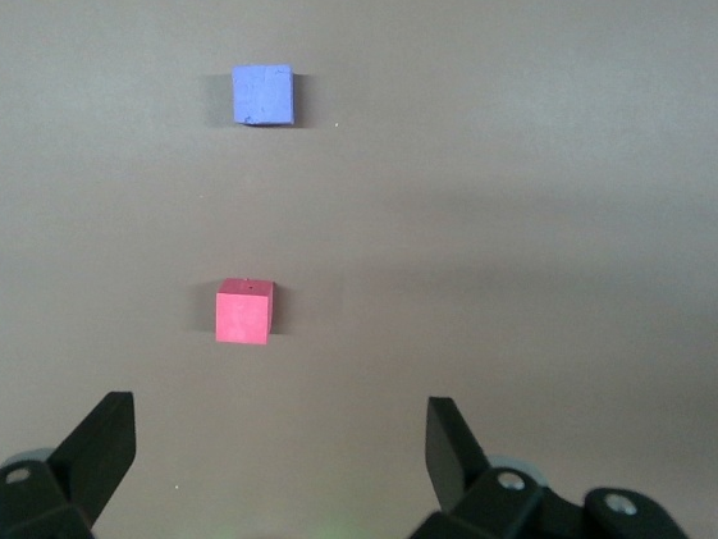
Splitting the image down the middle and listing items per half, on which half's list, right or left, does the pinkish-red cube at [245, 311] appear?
Left.
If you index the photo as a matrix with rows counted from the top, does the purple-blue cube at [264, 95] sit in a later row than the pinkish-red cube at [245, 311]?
No.
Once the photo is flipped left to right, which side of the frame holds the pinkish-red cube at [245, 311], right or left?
Right.
